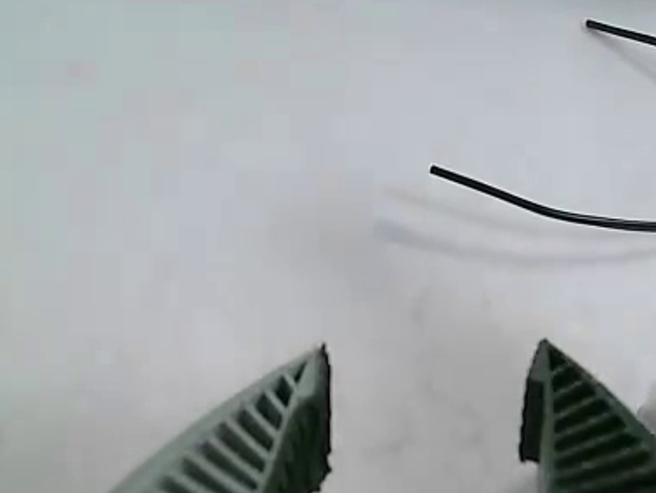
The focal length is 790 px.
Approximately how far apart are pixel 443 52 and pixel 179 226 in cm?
13.2

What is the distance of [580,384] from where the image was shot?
120 mm

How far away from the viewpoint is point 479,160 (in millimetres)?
285

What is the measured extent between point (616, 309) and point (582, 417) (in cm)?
15.0

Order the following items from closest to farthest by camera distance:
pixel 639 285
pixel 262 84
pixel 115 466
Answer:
pixel 115 466, pixel 639 285, pixel 262 84

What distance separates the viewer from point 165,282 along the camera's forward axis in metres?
0.249

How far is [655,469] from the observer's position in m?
0.101

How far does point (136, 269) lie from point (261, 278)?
39 millimetres

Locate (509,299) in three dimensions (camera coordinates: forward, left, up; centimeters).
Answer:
(25.2, -5.8, -1.7)

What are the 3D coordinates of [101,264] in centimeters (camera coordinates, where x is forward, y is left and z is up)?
(25.2, 7.1, -0.6)

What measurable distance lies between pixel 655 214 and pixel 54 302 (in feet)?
0.663

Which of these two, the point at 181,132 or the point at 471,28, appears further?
the point at 471,28

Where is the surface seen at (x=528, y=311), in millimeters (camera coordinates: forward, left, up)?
(250, -64, -21)

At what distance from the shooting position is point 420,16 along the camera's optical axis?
1.080ft

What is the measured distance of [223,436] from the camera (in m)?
0.108

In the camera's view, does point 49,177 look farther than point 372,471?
Yes

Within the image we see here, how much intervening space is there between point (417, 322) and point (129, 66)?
150 mm

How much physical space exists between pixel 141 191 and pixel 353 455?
0.376 feet

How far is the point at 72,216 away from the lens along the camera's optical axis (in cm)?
26.2

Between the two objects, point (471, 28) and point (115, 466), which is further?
point (471, 28)

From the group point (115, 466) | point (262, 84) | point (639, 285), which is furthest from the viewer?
point (262, 84)

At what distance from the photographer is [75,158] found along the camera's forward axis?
276mm

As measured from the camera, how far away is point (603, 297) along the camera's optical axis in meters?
0.254
